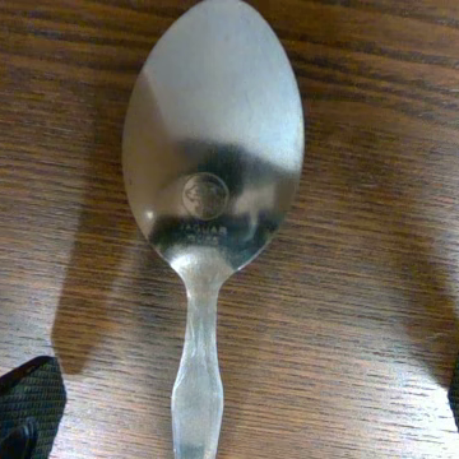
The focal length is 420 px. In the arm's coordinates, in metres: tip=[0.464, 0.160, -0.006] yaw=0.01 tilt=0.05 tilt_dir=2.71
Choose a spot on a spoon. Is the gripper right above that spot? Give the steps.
Spoon: at (214, 119)
Where the gripper would land: (256, 368)
Error right in the picture ≈ -0.006 m
Error up in the picture ≈ 0.060 m
Picture right, in the arm's axes = (cos(yaw), sin(yaw)) = (cos(0.01), sin(0.01)) = (1.000, 0.010)
Picture up, in the arm's axes = (-sin(yaw), cos(yaw)) = (-0.010, 1.000)
Move = error right * picture right + error up * picture up = -0.006 * (1.000, 0.010) + 0.060 * (-0.010, 1.000) = (-0.007, 0.060) m
Goal = tip + move = (0.464, 0.160) + (-0.007, 0.060) = (0.457, 0.220) m
Distance to move = sqrt((-0.007)^2 + 0.060^2) = 0.060 m
Lined up (within 0.02 m)? 0.060 >= 0.02, so no
